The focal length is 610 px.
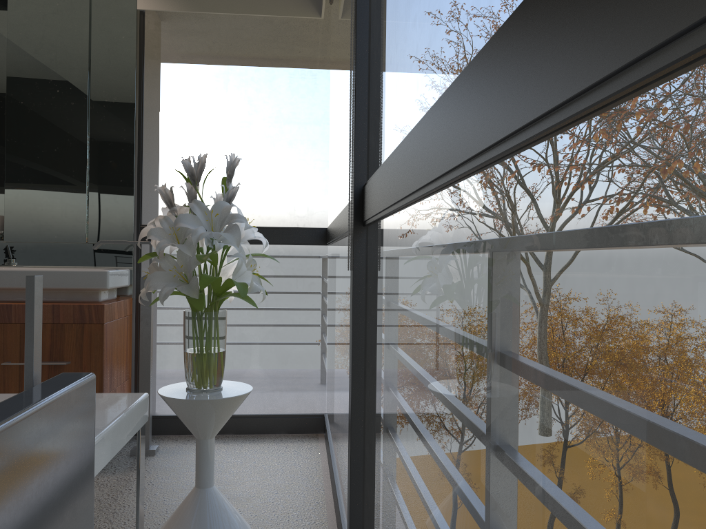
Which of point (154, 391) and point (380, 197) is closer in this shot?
point (380, 197)

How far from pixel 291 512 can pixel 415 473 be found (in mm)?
531

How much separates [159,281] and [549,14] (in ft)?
5.68

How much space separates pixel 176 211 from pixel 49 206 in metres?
1.42

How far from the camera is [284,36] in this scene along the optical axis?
28.5ft

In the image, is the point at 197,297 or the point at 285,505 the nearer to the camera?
the point at 197,297

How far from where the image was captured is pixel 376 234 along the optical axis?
2678mm

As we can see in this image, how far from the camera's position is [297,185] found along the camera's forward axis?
5691 millimetres

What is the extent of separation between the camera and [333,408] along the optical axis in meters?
4.00

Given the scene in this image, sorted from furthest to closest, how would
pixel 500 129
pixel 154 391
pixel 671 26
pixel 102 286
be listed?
pixel 154 391
pixel 102 286
pixel 500 129
pixel 671 26

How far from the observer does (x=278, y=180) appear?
5693 mm

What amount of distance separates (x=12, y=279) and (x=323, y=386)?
635 centimetres

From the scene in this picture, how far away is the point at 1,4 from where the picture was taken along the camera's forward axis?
3265mm

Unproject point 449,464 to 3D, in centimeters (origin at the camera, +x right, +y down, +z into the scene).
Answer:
(39, 84, 248)

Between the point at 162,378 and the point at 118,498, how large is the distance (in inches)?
231

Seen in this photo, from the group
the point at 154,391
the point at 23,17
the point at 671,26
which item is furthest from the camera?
the point at 154,391

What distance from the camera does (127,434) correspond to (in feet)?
5.30

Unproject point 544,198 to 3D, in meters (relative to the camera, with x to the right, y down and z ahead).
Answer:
(0.51, -0.16, 1.62)

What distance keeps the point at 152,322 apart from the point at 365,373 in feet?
3.44

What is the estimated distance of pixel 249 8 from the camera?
317cm

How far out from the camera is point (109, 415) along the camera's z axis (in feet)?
5.16

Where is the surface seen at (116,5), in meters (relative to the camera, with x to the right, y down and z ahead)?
(-1.20, -1.28, 3.10)

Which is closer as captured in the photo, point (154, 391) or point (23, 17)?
point (23, 17)
